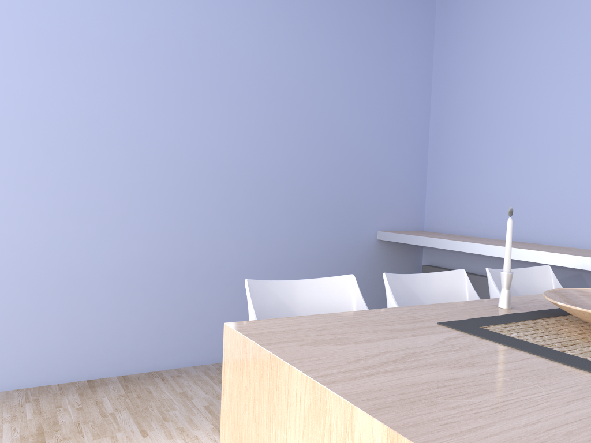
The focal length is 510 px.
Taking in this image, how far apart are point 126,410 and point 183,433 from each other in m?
0.39

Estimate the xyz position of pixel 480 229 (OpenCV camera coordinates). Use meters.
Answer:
(1.28, 0.06, 3.54)

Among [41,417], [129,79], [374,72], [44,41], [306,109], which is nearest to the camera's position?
[41,417]

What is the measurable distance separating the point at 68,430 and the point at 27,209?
1128mm

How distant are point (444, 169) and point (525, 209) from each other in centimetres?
76

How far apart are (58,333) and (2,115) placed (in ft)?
3.84

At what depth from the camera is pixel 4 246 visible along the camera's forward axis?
2614 mm

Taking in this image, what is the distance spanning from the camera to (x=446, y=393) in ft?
3.09

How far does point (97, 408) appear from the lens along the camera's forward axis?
250 cm

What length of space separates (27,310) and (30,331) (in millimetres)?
113

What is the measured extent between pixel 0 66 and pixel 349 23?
86.0 inches

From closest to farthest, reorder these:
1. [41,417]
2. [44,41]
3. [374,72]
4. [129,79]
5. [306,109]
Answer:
1. [41,417]
2. [44,41]
3. [129,79]
4. [306,109]
5. [374,72]

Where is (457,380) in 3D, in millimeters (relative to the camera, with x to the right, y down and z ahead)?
(322, 315, 1014)

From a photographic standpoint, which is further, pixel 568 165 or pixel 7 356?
pixel 568 165

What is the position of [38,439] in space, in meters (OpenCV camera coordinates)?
(-1.08, 0.92, 2.16)

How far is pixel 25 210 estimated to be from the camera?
2.65 m

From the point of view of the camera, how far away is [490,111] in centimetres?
348

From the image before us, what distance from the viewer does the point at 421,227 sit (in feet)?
13.1

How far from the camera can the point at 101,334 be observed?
2.87 meters

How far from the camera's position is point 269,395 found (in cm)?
115

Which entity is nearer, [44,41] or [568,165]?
[44,41]

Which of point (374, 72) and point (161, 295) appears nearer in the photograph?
point (161, 295)

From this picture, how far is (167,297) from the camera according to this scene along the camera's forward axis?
3043 mm
